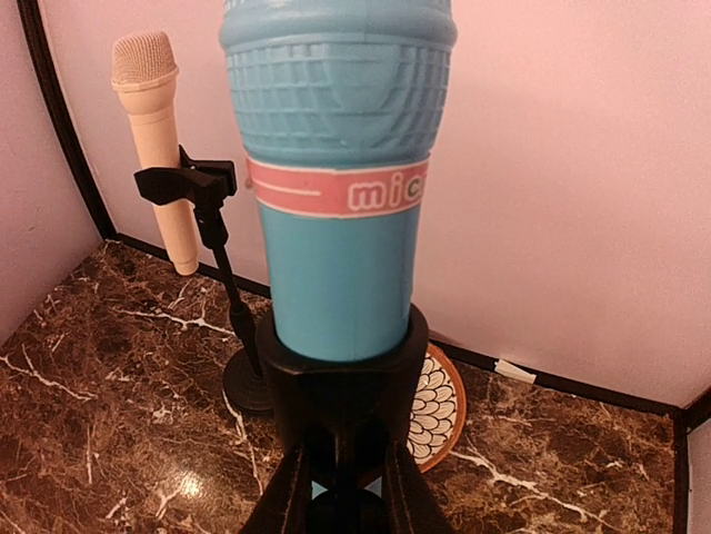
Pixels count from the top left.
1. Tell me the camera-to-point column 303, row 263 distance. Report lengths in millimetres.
roughly 73mm
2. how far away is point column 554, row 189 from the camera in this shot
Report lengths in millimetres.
roughly 326mm
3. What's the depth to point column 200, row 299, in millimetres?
roughly 590mm
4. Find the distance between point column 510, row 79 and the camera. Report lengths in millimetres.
roughly 279mm
